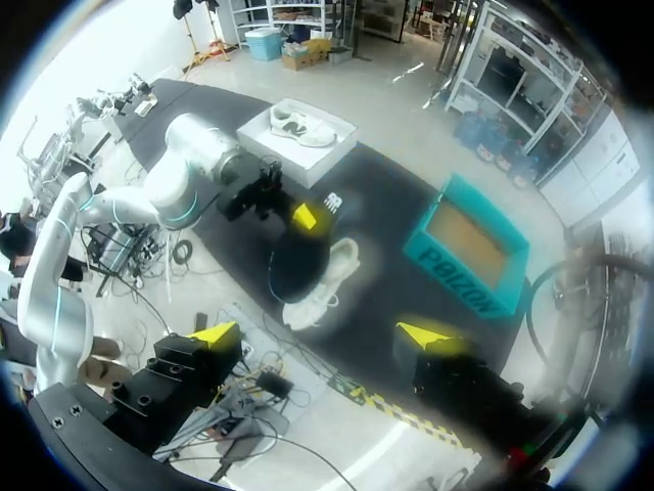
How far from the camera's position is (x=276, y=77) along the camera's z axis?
2.304 m

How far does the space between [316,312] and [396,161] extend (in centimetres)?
168.0

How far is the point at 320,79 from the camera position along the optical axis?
7.340 feet

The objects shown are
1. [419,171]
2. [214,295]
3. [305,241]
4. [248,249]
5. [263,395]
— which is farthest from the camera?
[419,171]

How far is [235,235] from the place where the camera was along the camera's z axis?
0.676 m

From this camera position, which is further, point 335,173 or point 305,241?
point 335,173

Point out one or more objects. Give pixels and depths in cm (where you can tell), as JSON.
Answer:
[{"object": "shoebox", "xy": [466, 246], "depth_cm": 64.5}, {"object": "white box", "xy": [315, 161]}, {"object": "shoe", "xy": [327, 281]}]

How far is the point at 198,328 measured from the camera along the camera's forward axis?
4.152 ft

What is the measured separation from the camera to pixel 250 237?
2.206 feet

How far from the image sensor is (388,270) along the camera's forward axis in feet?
2.067

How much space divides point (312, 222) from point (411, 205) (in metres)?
0.489

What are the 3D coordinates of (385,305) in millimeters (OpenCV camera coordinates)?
(192, 168, 596)

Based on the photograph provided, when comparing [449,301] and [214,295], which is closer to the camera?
[449,301]

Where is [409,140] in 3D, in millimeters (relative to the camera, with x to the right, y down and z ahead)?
(888, -1068, 1830)

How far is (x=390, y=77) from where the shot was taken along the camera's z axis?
2297 mm

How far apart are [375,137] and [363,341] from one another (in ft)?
6.157

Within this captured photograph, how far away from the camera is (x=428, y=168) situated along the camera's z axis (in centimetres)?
171.6

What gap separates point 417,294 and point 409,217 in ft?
0.850
